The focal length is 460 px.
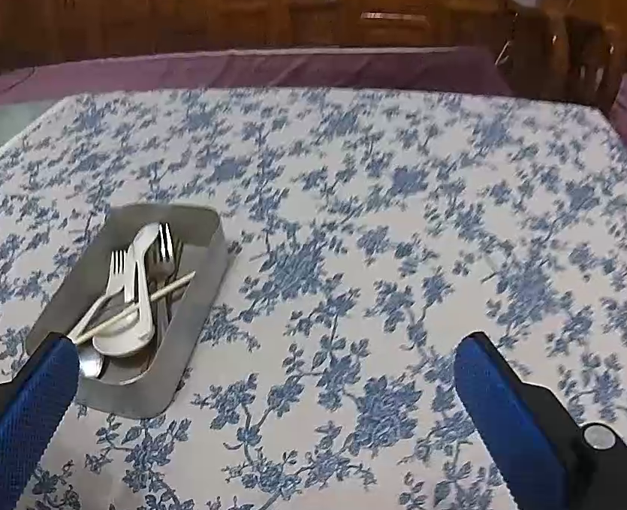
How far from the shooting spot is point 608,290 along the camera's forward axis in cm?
40.0

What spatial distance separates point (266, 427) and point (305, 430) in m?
0.029

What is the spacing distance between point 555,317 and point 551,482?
360 mm

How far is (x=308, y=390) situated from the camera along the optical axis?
35.1 cm

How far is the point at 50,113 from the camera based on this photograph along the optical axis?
801mm

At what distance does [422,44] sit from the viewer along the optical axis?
125.1cm

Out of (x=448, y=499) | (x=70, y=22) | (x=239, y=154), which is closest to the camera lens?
(x=448, y=499)

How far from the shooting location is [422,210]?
0.508 m

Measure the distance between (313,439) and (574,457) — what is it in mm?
270

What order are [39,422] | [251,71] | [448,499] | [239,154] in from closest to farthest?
[39,422], [448,499], [239,154], [251,71]

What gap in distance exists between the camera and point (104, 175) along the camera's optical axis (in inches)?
23.70

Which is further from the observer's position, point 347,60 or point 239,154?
point 347,60

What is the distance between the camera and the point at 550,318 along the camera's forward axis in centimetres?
38.5

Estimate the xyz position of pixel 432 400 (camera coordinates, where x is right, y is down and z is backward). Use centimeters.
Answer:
(9.2, 11.3, -33.7)

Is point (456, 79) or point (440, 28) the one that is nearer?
point (456, 79)

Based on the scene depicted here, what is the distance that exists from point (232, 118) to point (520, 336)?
542mm

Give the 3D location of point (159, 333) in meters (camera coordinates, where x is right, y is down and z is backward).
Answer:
(-0.134, 0.071, -0.389)

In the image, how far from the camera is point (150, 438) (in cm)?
31.8

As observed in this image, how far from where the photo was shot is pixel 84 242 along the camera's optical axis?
0.492m

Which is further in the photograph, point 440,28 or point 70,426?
point 440,28

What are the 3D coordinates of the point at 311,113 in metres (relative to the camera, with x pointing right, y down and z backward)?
(-0.001, -0.220, -0.702)

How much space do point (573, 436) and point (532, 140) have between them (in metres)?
0.641

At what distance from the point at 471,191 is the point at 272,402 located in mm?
346
